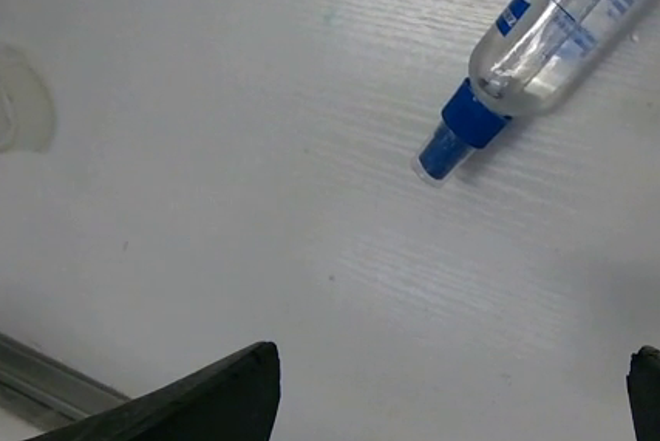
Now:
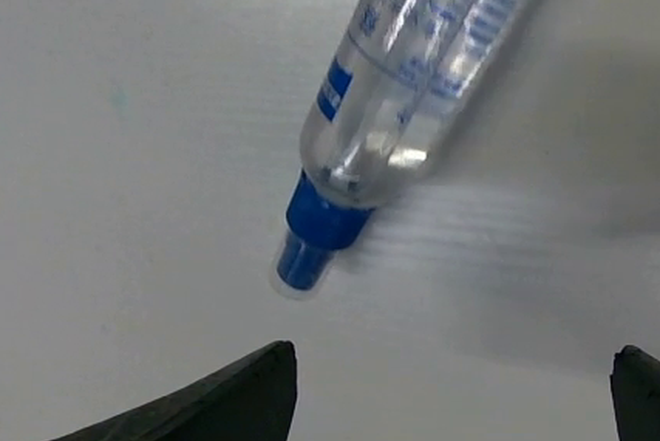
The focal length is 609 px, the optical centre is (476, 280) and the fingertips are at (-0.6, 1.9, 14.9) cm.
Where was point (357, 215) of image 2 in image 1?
[497, 120]
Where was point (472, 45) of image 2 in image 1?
[612, 10]
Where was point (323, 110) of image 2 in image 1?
[500, 28]
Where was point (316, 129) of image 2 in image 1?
[488, 45]
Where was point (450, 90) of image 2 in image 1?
[588, 42]
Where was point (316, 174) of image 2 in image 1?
[476, 80]
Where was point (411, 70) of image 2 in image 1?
[564, 19]
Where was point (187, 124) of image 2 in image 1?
[378, 40]
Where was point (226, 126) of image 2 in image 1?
[407, 46]
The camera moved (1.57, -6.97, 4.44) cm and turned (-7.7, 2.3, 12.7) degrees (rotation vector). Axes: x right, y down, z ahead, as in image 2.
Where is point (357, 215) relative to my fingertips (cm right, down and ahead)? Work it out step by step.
Same point in image 1: (497, 120)
Lens distortion: small
With the camera's turn undone = (497, 120) rotated by (7.7, -2.3, -12.7) degrees = (426, 31)
Disparity in y = 31 − 215 = -184 px
Pixels from centre = 31 − 280 = -249 px
Depth = (focal length × move down − pixels from centre × move ahead) ÷ disparity = (609 × (-6.97) − (-249) × 4.44) ÷ (-184) = (-4244.73 − (-1105.56)) ÷ (-184) = -3139.17 ÷ (-184) = 17.1 cm
Right of the camera = (x − centre x) × depth ÷ focal length = (357 − 476) × 17.1 ÷ 609 = -3.3 cm
Down from the camera = (y − centre y) × depth ÷ focal length = (215 − 280) × 17.1 ÷ 609 = -1.8 cm
From the fingertips = (right, down, depth) − fingertips = (-3.3, -1.8, 17.1) − (-0.6, 1.9, 14.9) = (-2.7, -3.7, 2.2) cm
If I closed now, would that point be between the fingertips? no
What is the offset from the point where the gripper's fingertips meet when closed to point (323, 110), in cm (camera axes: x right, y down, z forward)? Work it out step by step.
Same point in image 1: (500, 28)
Lens distortion: small
With the camera's turn undone = (500, 28) rotated by (7.7, -2.3, -12.7) degrees = (407, -70)
Disparity in y = -70 − 110 = -180 px
Pixels from centre = -70 − 280 = -350 px
Depth = (focal length × move down − pixels from centre × move ahead) ÷ disparity = (609 × (-6.97) − (-350) × 4.44) ÷ (-180) = (-4244.73 − (-1554)) ÷ (-180) = -2690.73 ÷ (-180) = 14.9 cm
Right of the camera = (x − centre x) × depth ÷ focal length = (323 − 476) × 14.9 ÷ 609 = -3.7 cm
Down from the camera = (y − centre y) × depth ÷ focal length = (110 − 280) × 14.9 ÷ 609 = -4.2 cm
From the fingertips = (right, down, depth) − fingertips = (-3.7, -4.2, 14.9) − (-0.6, 1.9, 14.9) = (-3.1, -6.1, 0.0) cm
If I closed now, would that point be between the fingertips? no
